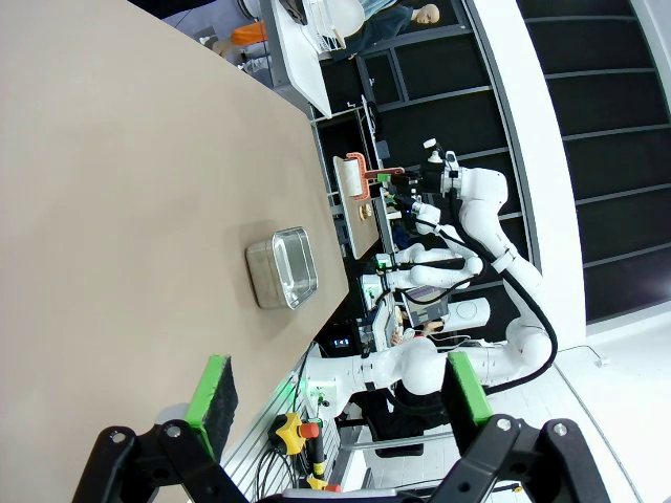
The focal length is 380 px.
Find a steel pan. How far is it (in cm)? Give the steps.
Pixel: (283, 268)
Edge pixels: (273, 235), (291, 309)
Span in pixels = sqrt((291 - 273)**2 + (309 - 235)**2) = 76 px
Physical span ~ 11.6 cm
Distance from the camera = focal length * physical span / span in pixels = 380 * 11.6 / 76 = 58.0 cm
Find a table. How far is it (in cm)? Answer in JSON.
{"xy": [105, 209], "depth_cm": 31.8}
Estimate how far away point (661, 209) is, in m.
3.287
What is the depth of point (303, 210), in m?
0.930
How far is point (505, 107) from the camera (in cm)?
352.6
